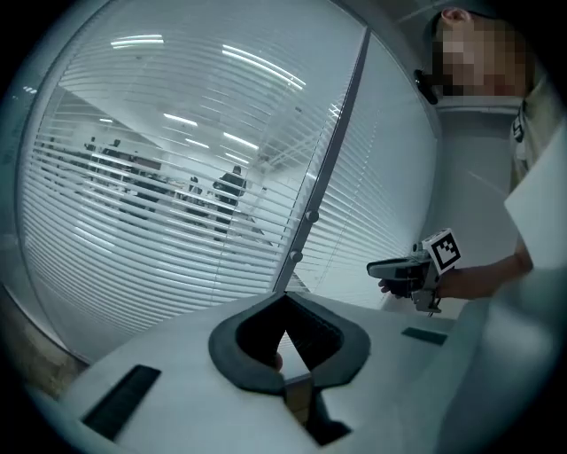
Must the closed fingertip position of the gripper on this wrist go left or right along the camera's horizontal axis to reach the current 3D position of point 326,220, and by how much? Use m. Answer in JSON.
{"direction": "right", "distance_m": 0.110}

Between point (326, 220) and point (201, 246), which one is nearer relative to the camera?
point (201, 246)

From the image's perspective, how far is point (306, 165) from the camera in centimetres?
30.9

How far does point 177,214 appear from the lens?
0.227m

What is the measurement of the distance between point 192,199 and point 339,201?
367mm

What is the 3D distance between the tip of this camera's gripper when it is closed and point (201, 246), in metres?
0.238

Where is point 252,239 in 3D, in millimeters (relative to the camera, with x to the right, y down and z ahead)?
(-75, 29, 306)

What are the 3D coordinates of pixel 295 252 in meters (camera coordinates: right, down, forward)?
(0.028, 0.061, 0.327)

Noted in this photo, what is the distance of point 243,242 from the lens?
0.977 feet

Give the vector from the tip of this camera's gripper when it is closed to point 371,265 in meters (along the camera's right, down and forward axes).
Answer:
(0.176, 0.027, 0.138)

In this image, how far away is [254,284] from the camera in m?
0.322

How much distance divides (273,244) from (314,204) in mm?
139

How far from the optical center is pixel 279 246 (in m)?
0.330

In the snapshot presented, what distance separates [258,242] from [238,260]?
0.062 metres

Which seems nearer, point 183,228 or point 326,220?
point 183,228

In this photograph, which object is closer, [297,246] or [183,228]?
[183,228]

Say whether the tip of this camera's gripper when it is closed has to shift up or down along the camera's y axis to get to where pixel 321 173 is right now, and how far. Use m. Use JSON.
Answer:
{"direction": "up", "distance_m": 0.183}

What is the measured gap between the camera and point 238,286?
305 millimetres

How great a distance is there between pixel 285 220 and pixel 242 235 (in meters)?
0.109

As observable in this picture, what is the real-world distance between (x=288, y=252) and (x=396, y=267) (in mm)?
237

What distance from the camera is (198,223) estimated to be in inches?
9.76

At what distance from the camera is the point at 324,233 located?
37.4 centimetres

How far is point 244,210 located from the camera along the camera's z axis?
0.931 ft

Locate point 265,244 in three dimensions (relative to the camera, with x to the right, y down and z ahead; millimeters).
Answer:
(-46, 41, 319)

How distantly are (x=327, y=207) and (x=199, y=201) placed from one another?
30.9cm
